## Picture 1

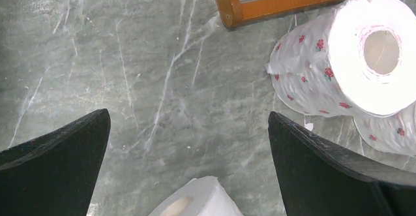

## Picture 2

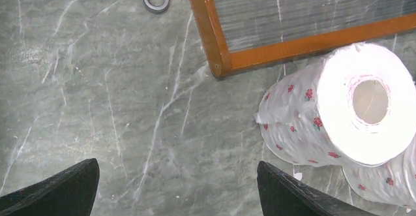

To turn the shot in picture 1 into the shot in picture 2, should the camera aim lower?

no

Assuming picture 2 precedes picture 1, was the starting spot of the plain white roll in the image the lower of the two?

yes

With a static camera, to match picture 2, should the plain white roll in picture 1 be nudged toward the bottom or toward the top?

toward the bottom

